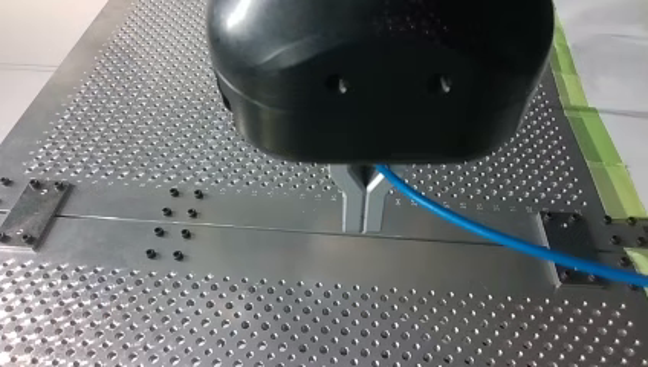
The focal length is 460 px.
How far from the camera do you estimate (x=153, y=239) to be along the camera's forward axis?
53.0 centimetres

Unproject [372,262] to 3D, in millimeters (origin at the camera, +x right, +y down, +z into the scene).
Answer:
(48, 72, 517)

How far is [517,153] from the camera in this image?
0.635m

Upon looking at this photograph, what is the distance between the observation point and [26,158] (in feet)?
1.997

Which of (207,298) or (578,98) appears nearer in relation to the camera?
(207,298)

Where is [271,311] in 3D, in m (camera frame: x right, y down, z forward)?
(-0.059, 0.116, 0.476)

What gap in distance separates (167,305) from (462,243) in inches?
12.97

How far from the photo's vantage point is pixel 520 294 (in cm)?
49.6

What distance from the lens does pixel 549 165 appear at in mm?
622

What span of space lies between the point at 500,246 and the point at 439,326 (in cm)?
13.0

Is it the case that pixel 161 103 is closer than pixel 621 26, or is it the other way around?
pixel 161 103

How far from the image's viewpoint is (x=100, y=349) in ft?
1.464

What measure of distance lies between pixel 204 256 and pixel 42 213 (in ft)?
0.669

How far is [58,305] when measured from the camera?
0.475m

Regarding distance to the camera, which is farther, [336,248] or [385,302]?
[336,248]

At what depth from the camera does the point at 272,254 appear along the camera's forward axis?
520 millimetres

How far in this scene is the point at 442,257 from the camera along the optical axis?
0.524 m

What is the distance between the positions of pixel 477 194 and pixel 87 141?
522mm

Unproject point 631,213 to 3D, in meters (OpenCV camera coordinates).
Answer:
(0.371, 0.019, 0.571)

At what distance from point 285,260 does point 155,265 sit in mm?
141

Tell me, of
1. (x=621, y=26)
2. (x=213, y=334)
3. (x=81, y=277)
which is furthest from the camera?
(x=621, y=26)

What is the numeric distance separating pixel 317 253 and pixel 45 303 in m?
0.285

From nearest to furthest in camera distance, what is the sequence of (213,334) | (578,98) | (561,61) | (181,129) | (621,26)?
(213,334), (181,129), (578,98), (561,61), (621,26)
